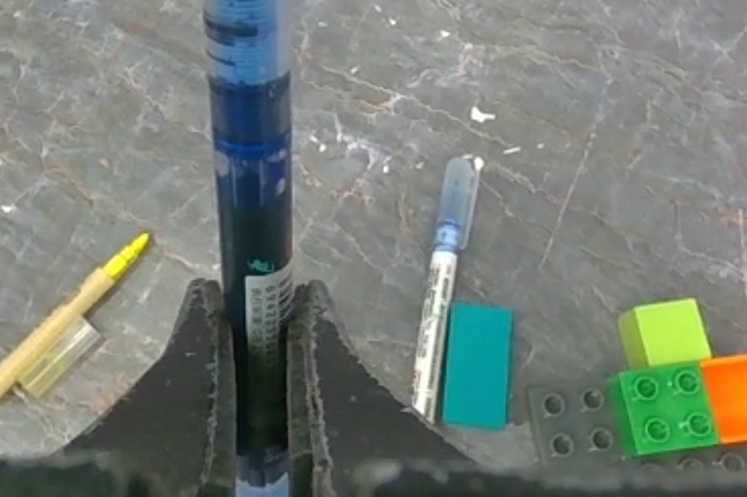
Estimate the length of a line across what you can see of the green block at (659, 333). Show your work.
Actual size ≈ 3.1 cm
Opposite edges: (621, 340), (703, 327)
Size in pixels = √((703 − 621)² + (340 − 327)²) = 83 px
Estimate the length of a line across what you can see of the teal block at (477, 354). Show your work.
Actual size ≈ 5.0 cm
Opposite edges: (474, 426), (480, 304)
Size in pixels = √((480 − 474)² + (426 − 304)²) = 122 px
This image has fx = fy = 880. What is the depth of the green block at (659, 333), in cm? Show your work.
Depth = focal length × actual size / size in pixels = 880 × 3.1 / 83 = 32.9 cm
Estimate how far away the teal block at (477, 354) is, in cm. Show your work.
Depth = focal length × actual size / size in pixels = 880 × 5.0 / 122 = 36.1 cm
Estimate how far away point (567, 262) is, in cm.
38.4
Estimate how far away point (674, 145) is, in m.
0.398
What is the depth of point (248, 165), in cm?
11.0
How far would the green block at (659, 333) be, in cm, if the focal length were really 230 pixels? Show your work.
Depth = focal length × actual size / size in pixels = 230 × 3.1 / 83 = 8.6 cm
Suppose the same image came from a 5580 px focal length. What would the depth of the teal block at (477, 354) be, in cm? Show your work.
Depth = focal length × actual size / size in pixels = 5580 × 5.0 / 122 = 228.7 cm
